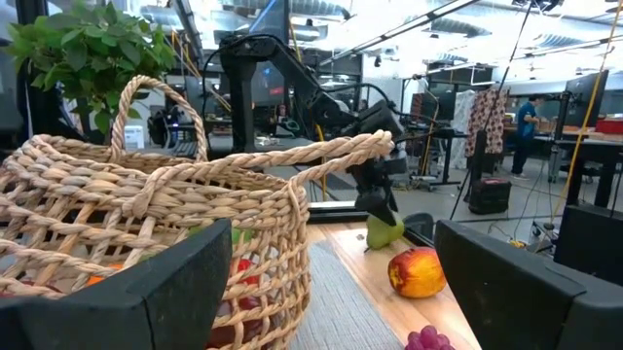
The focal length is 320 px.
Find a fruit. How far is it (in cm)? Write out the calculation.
Pixel: (414, 267)
Endpoints: (407, 249), (423, 296)
Size in the image = sqrt((423 - 407)**2 + (296 - 249)**2) = 50 px
True size ~ 7.1 cm
Depth = focal length * true size / size in the image = 320 * 7.1 / 50 = 45.4 cm
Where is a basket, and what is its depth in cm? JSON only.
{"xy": [102, 204], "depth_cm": 18.8}
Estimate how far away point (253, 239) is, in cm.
23.4
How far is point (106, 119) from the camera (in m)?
0.526
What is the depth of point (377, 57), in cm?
557.1
